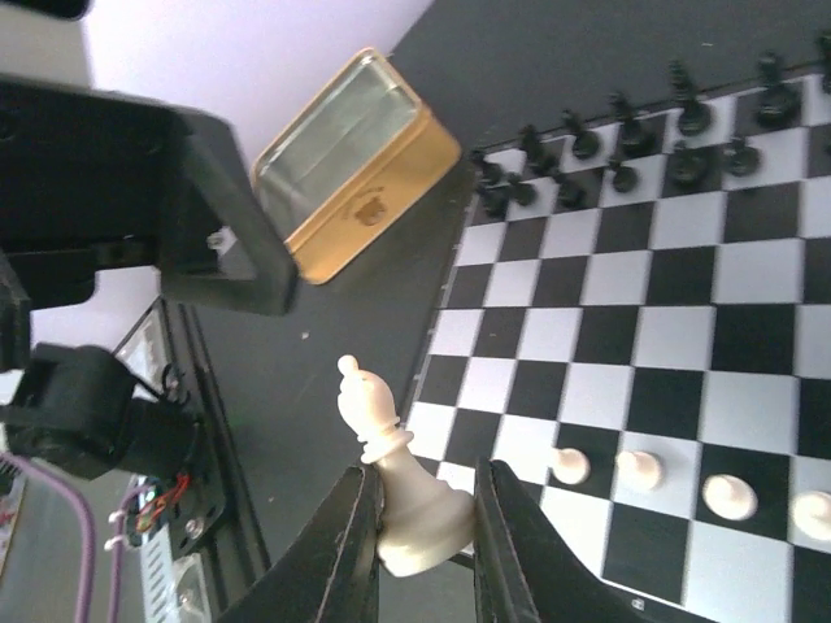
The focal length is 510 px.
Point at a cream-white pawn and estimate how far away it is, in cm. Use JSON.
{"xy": [729, 496], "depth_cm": 18.9}
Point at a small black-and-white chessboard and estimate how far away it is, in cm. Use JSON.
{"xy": [653, 318], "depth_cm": 24.5}
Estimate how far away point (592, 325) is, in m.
0.264
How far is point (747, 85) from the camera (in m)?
0.272
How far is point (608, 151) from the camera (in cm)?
30.9
